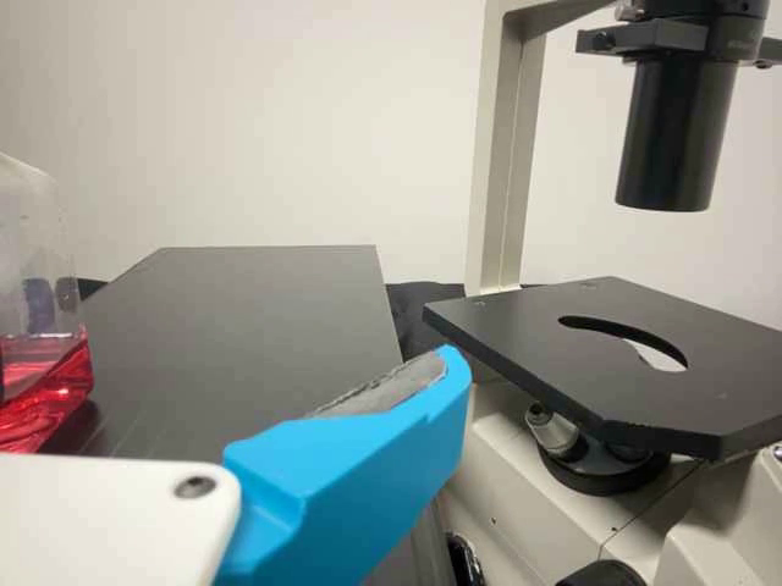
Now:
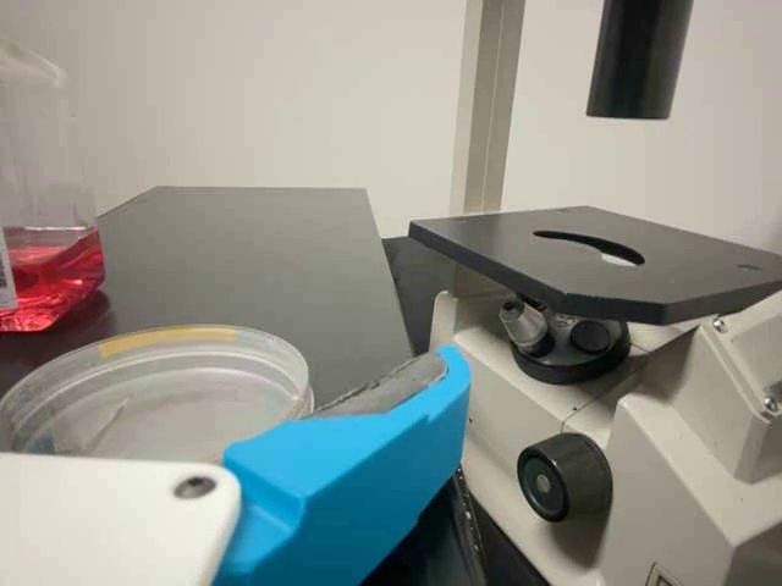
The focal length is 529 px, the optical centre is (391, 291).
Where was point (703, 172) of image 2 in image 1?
[723, 218]
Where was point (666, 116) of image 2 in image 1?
[706, 206]
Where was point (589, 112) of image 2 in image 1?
[618, 200]
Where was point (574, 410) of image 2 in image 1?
[614, 531]
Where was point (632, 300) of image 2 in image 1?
[681, 431]
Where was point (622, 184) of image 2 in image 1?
[640, 231]
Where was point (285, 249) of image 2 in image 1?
[291, 334]
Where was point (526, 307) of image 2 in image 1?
[556, 415]
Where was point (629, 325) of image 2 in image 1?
hidden
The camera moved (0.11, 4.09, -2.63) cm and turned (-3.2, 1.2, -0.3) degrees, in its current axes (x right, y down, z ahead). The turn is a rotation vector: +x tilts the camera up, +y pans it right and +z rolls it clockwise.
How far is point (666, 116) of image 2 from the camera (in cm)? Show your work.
Match in image 1: (706, 206)
Lens distortion: small
Corrected for the turn = (706, 206) rotated by (3.2, -1.2, 0.3) degrees = (695, 178)
Shift in y = 178 - 116 = 62 px
Pixels from centre = 178 - 291 = -113 px
Depth = (focal length · move down - pixels from centre · move ahead) / shift = (529 · 4.09 - (-113) · (-2.63)) / 62 = (2163.61 - 297.19) / 62 = 1866.42 / 62 = 30.1 cm
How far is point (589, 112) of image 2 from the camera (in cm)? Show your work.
Match in image 1: (618, 200)
Lens distortion: small
Corrected for the turn = (618, 200) rotated by (3.2, -1.2, 0.3) degrees = (608, 171)
Shift in y = 171 - 112 = 59 px
Pixels from centre = 171 - 291 = -120 px
Depth = (focal length · move down - pixels from centre · move ahead) / shift = (529 · 4.09 - (-120) · (-2.63)) / 59 = (2163.61 - 315.6) / 59 = 1848.01 / 59 = 31.3 cm
